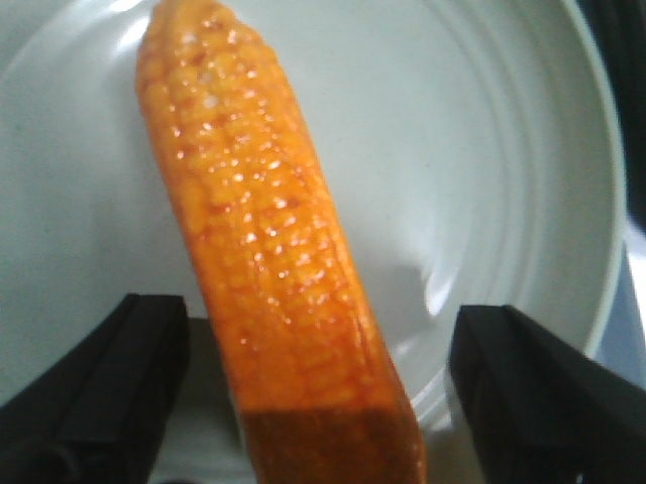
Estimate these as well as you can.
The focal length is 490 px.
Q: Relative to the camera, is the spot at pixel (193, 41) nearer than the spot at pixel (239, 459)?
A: yes
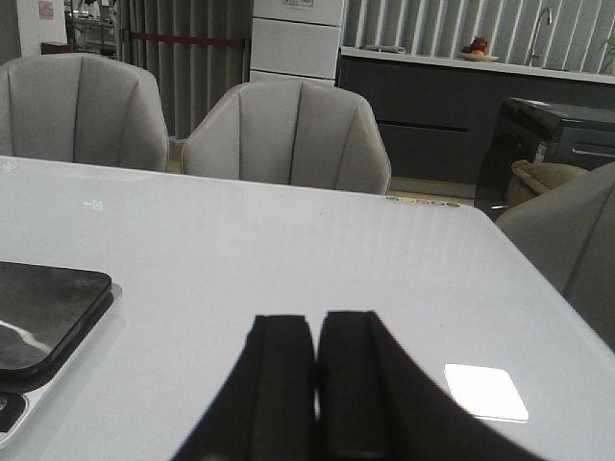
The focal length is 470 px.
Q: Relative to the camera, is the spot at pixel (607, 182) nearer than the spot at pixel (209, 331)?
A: no
